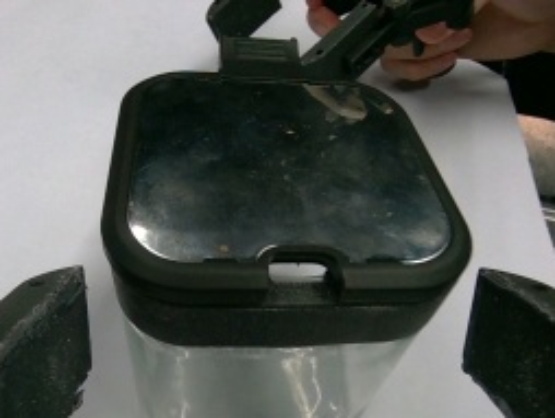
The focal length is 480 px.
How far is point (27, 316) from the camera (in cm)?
7.6
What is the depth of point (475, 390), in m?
0.17
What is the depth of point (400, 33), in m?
0.19
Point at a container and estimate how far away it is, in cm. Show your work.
Pixel: (285, 235)
Edge pixels: (110, 261), (466, 261)
Size in the image = 466 - 110 = 356 px
Actual size ≈ 6.9 cm
Depth = focal length * actual size / size in the image = 480 * 6.9 / 356 = 9.3 cm
